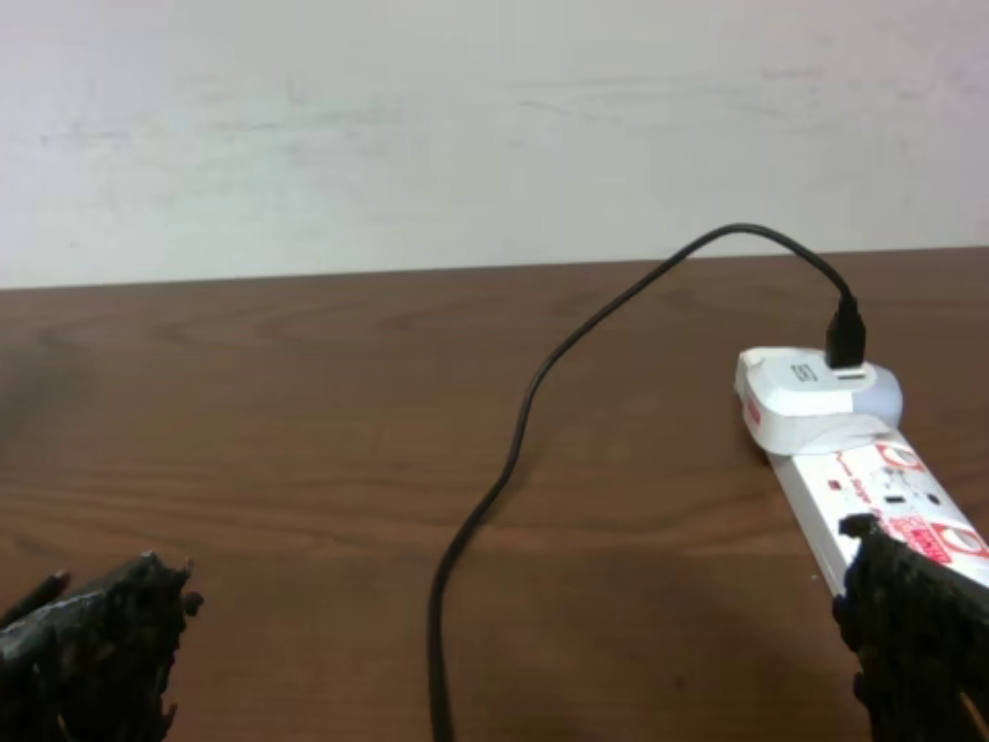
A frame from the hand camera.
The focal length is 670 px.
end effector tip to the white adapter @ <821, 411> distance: 27.5 cm
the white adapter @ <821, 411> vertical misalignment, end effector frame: 8.1 cm down
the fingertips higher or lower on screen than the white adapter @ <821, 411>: lower
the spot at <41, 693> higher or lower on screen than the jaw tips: lower
